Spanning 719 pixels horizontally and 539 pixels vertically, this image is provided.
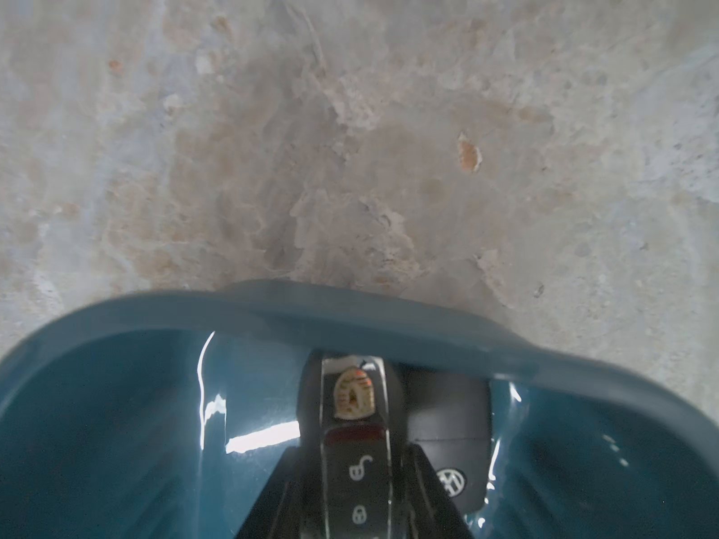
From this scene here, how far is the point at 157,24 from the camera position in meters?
0.103

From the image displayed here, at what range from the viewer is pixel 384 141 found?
0.356ft

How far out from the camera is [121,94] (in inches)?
4.23

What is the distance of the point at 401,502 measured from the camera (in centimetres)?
7.9

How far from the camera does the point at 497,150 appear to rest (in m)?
0.108

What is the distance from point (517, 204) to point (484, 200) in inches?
0.47

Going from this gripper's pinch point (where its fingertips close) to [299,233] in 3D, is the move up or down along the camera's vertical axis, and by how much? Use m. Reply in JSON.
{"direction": "up", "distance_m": 0.067}

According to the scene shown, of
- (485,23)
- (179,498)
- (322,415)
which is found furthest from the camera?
(179,498)

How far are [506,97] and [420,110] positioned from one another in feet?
0.093

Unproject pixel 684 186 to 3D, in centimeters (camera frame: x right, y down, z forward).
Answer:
(11.4, -2.7, 11.0)

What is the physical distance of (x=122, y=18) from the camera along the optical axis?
0.337 feet

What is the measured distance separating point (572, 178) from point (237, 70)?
12.2 cm

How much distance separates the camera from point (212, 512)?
13.2 centimetres

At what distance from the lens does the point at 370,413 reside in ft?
0.257

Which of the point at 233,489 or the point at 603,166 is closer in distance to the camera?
the point at 603,166

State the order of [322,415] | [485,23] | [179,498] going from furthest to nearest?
[179,498], [485,23], [322,415]

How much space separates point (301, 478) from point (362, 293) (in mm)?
57

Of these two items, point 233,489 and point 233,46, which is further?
point 233,489

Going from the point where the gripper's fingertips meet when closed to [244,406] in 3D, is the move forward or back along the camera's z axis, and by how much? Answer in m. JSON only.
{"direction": "forward", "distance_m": 0.032}

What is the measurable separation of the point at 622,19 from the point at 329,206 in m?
0.107

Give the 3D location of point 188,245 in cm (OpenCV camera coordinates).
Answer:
(-6.7, -0.8, 11.8)

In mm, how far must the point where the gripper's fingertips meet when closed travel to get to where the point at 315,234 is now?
72

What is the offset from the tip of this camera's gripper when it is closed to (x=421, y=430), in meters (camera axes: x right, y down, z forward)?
(0.023, -0.001, 0.012)

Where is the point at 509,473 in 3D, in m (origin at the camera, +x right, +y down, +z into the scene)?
(0.064, 0.081, 0.127)

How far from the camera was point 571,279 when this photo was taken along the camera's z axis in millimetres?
117

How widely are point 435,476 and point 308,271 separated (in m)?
0.075
